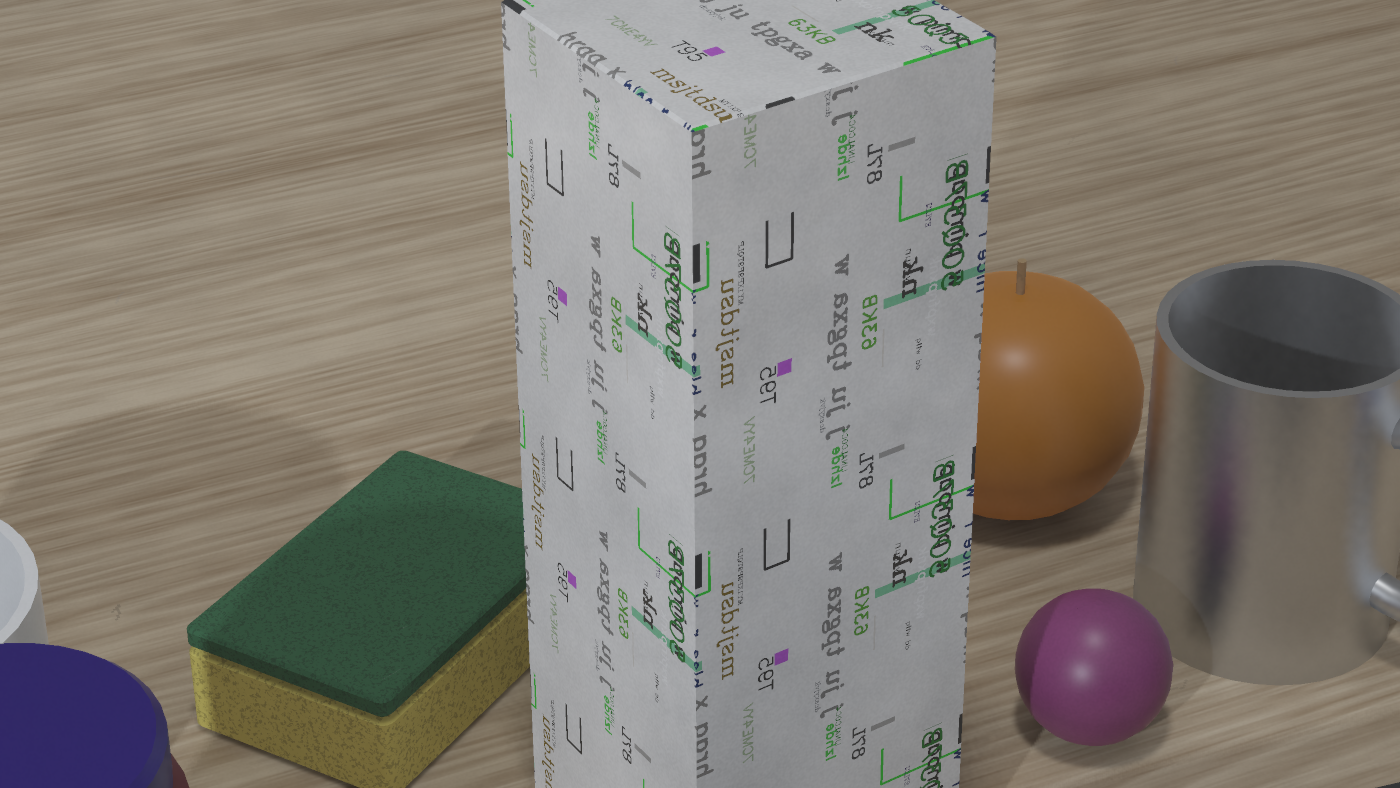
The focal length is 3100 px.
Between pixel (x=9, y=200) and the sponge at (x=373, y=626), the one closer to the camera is the sponge at (x=373, y=626).
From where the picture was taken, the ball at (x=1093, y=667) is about 0.77 m away.
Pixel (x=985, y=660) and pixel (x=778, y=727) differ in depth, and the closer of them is pixel (x=778, y=727).
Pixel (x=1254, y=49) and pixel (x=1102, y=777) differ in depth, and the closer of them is pixel (x=1102, y=777).
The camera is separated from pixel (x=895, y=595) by 0.70 m.
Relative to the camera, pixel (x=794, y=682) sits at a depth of 0.69 m.
